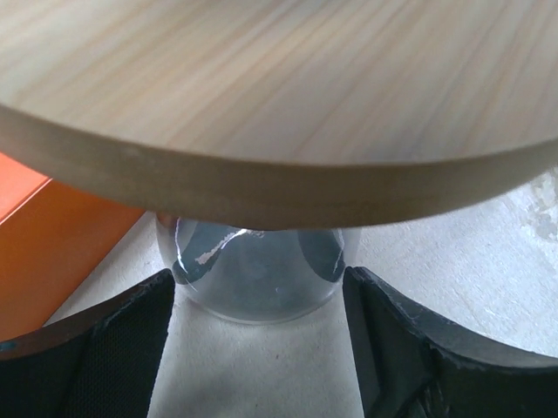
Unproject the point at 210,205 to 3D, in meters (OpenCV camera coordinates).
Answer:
(-0.010, 0.000, 0.057)

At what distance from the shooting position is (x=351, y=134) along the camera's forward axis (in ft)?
0.165

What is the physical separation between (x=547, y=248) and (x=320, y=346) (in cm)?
12.8

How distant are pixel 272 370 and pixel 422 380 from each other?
0.088 metres

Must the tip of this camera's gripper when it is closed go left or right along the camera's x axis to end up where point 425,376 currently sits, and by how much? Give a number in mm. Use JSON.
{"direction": "right", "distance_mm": 34}

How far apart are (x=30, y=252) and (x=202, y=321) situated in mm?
68

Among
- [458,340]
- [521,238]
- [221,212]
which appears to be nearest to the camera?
[221,212]

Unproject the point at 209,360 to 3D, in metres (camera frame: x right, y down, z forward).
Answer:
(-0.028, 0.061, 0.149)

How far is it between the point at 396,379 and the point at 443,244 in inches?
4.37

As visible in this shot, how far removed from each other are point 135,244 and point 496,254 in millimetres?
173

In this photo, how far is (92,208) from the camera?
14.5cm

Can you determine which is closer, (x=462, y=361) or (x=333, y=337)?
(x=462, y=361)

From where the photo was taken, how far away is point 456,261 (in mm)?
178

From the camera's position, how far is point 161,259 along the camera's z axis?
0.168m

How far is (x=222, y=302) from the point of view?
151 mm

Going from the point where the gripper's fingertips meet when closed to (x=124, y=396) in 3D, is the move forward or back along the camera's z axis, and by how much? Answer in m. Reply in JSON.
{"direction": "back", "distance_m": 0.053}

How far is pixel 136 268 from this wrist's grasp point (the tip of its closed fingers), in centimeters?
6.0

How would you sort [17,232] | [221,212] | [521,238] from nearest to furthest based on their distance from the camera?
[221,212] < [17,232] < [521,238]

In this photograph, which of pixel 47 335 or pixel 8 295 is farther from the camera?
pixel 8 295

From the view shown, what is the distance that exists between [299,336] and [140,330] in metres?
0.072

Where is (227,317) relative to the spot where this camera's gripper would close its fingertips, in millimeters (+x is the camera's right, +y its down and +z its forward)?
(-15, 19, 6)

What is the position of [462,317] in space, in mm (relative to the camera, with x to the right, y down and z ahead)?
(82, 49, 165)

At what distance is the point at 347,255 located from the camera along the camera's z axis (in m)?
0.174

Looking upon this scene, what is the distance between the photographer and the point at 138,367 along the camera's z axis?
0.104 metres

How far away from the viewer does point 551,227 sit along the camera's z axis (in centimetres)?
19.2

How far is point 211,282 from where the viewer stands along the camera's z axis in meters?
0.149

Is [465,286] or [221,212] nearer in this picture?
[221,212]
